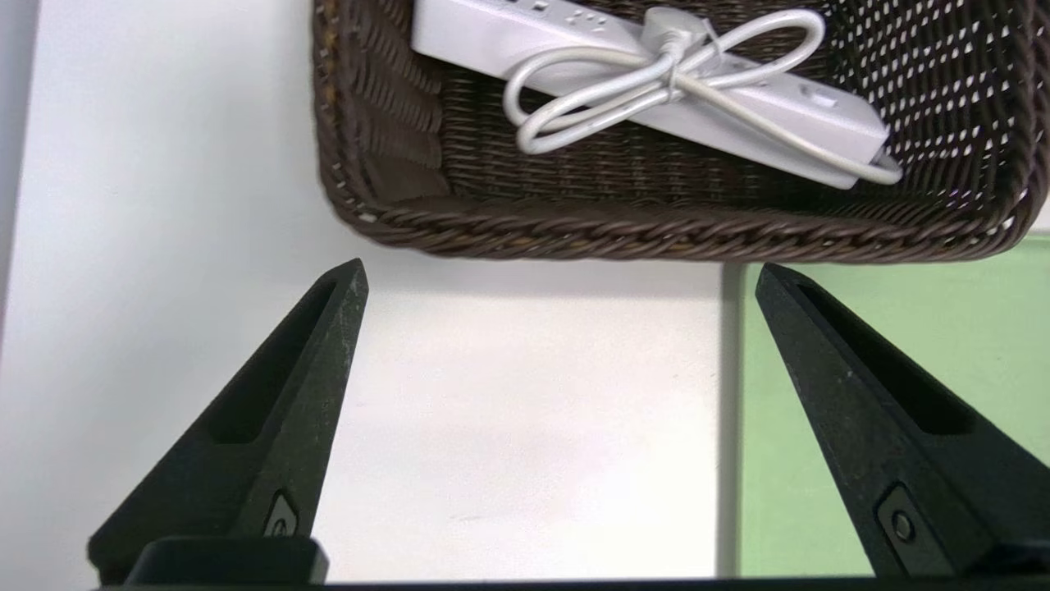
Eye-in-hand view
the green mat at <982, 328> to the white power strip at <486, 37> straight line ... 32.5 centimetres.
